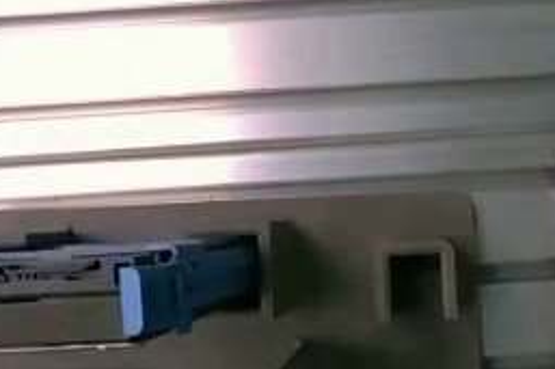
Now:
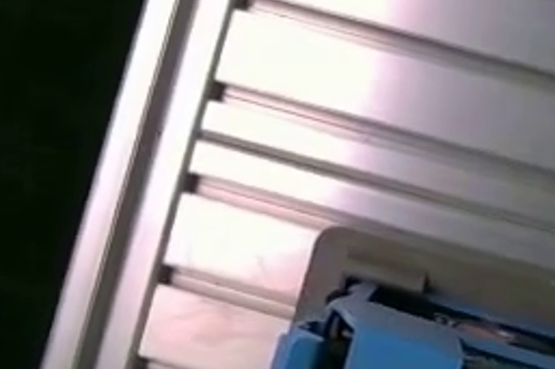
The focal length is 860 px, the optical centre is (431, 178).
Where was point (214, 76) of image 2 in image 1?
out of view
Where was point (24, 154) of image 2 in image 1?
out of view
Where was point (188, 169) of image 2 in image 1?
out of view
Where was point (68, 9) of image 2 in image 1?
out of view
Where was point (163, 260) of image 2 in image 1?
out of view
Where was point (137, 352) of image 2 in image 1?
out of view
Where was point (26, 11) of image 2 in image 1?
out of view
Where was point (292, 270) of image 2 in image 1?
out of view
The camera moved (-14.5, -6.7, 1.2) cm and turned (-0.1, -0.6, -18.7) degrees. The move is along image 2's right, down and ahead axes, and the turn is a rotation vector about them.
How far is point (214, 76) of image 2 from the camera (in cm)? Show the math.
Match in image 1: out of view, so can't triangulate
Depth by eye ≈ 36.1 cm
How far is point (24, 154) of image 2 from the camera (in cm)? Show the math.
Match in image 1: out of view, so can't triangulate
Depth by eye ≈ 116.9 cm
